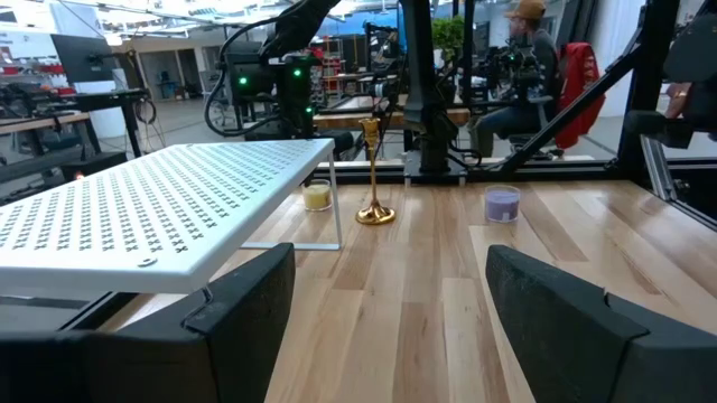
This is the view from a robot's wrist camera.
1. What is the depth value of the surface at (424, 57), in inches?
26.4 inches.
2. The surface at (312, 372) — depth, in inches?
12.6 inches.
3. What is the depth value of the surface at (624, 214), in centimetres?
58.2 centimetres.
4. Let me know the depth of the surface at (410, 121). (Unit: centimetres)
72.3 centimetres.
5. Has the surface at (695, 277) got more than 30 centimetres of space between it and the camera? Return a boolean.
True
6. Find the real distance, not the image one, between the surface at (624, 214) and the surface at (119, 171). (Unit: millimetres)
718 millimetres.
